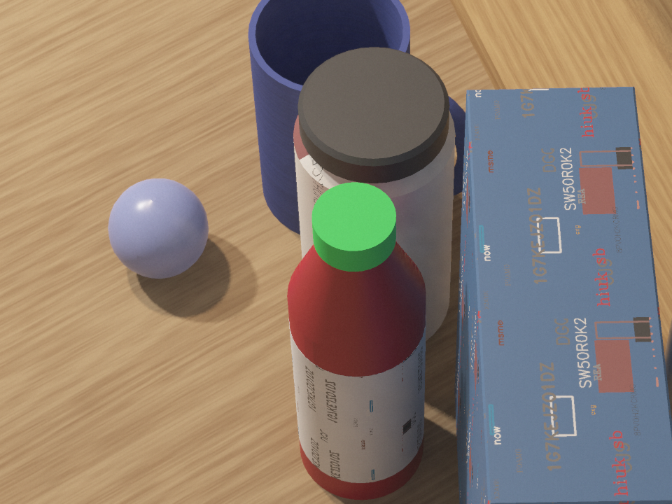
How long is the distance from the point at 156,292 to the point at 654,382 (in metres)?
0.33

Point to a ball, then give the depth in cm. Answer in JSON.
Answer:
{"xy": [158, 228], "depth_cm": 88.7}

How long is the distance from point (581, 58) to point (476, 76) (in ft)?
0.17

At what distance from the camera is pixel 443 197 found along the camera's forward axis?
81.7 cm

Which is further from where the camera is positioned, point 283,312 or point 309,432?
point 283,312

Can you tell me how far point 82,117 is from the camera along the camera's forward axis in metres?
0.97

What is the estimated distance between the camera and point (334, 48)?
0.92 metres

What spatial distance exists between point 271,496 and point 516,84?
9.20 inches

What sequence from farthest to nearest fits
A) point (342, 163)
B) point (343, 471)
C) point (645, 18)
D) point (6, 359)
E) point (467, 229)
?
1. point (645, 18)
2. point (6, 359)
3. point (343, 471)
4. point (342, 163)
5. point (467, 229)

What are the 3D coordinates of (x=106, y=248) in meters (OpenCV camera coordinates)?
(-0.103, -0.001, 0.930)

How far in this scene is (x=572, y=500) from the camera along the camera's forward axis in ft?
2.05

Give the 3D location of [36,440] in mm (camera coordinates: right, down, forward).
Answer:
(-127, 80, 875)

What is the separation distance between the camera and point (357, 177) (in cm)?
78.6

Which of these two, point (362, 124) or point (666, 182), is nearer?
point (362, 124)

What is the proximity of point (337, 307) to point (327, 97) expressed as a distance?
0.302ft

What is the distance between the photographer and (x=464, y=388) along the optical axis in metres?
0.78

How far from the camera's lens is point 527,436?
0.64 m

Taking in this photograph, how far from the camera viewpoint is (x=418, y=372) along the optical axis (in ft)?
2.62
